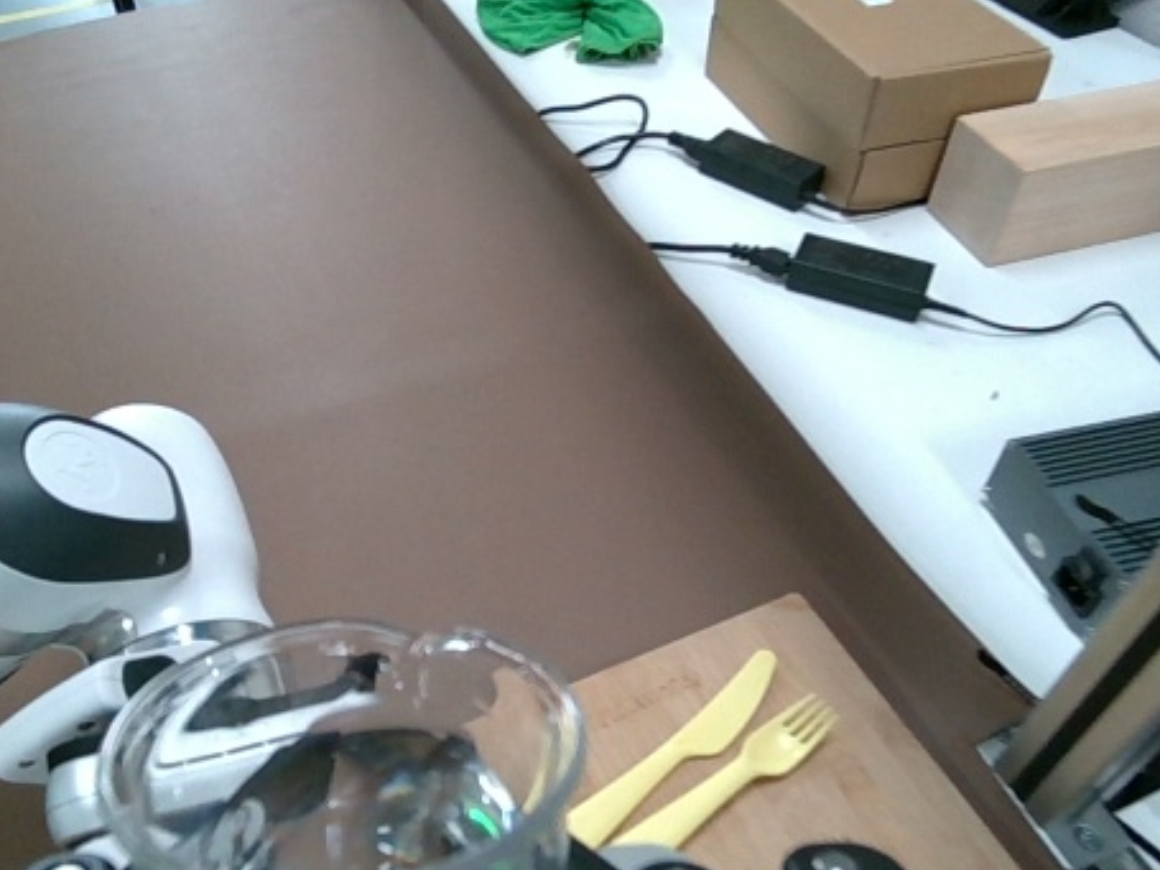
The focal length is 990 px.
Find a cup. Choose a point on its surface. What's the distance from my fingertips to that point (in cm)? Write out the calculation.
Where the fingertips would meet: at (400, 790), depth ≈ 16.4 cm
Cup: at (337, 797), depth ≈ 14.5 cm
Forward = object depth − fingertip depth = 14.5 − 16.4 = -1.9 cm
Right of the fingertips ≈ -0.8 cm
Down from the fingertips ≈ -0.6 cm
Distance = √(forward² + right² + down²) = √((-1.9)² + (-0.8)² + (-0.6)²) = 2.1 cm
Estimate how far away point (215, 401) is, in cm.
73.8
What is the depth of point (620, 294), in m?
0.807
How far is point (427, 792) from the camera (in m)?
0.145
